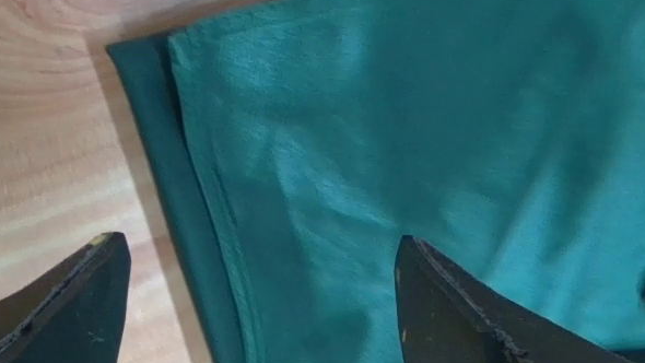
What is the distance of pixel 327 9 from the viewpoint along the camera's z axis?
24.0cm

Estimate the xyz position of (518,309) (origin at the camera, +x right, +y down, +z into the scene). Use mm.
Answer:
(29, 19, 108)

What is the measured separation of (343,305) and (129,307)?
0.08 meters

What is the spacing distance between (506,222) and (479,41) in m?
0.08

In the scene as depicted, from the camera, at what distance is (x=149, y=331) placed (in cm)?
23.9

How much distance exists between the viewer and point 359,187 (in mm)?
264

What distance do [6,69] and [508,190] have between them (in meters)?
0.20

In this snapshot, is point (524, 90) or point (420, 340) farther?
point (524, 90)

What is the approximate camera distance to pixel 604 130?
1.038 ft

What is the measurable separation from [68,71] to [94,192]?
0.127ft

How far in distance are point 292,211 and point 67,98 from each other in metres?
0.09

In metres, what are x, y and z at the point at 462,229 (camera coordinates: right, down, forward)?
(0.056, 0.019, 0.292)

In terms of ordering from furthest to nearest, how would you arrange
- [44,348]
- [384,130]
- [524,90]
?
[524,90] → [384,130] → [44,348]

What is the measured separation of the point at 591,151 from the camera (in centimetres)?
31.6

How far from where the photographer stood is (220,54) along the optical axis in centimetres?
22.6

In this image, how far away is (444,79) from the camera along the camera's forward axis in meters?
0.27

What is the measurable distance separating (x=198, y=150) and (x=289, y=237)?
0.159ft

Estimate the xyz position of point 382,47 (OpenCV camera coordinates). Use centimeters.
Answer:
(2.1, -4.8, 25.4)

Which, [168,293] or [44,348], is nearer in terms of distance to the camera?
[44,348]

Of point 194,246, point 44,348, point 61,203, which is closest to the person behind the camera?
point 44,348

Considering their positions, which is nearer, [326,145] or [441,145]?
[326,145]

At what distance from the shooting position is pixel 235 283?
0.820 ft

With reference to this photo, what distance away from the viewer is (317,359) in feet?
0.90
